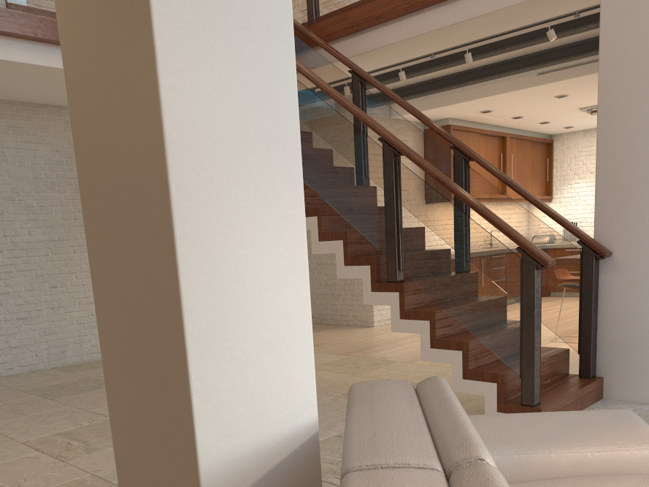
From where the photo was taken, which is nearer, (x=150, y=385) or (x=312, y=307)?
(x=150, y=385)

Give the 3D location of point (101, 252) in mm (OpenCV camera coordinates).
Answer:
(-617, 25, 1787)

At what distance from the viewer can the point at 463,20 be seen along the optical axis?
5488 mm

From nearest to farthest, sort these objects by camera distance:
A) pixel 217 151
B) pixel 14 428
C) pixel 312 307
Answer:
pixel 217 151 → pixel 14 428 → pixel 312 307

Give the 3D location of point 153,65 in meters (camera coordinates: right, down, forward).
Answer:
(-0.39, -0.39, 1.55)

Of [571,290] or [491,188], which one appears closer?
[571,290]

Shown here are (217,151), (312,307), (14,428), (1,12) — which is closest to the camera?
(217,151)

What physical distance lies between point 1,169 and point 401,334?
490cm

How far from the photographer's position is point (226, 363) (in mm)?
1630

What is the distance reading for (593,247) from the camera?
4458 millimetres

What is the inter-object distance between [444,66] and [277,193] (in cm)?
564

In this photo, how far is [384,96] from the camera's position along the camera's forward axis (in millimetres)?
8715

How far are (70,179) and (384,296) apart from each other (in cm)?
450

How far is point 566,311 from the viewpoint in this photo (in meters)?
4.63

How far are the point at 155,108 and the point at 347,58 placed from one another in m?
4.66

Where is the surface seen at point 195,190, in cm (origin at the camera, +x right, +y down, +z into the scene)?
(-31, -12, 159)

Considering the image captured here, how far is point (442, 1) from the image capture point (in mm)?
5606

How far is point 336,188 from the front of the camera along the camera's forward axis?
4913mm

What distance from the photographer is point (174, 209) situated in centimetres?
155

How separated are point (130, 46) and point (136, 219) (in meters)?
0.39

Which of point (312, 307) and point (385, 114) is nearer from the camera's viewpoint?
point (385, 114)

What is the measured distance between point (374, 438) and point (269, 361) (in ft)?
1.21

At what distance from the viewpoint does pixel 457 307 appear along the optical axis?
4.22m
